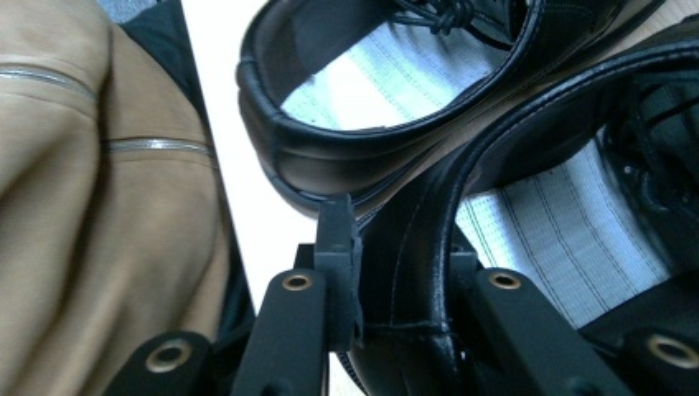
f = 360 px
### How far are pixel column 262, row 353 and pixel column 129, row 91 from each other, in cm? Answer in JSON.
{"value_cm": 24.2}

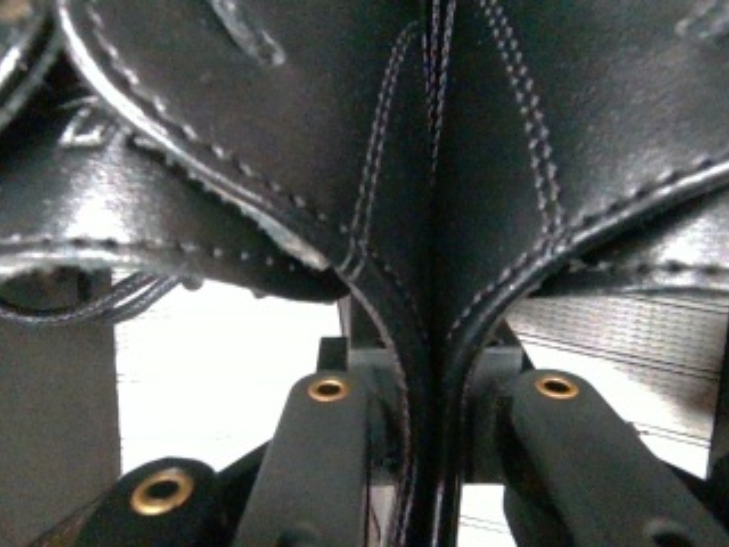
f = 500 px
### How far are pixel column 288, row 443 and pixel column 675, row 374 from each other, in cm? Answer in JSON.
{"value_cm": 18.9}

